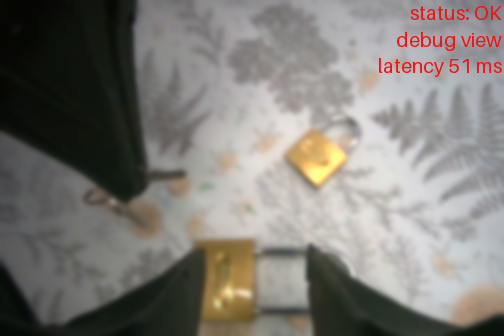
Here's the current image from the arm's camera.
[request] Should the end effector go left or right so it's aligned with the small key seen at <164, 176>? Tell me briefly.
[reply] Left, judging by the image.
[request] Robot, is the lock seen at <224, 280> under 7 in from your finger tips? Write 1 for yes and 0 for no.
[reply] 1
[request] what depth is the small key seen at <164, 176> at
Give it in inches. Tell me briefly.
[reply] Roughly 7.0 in.
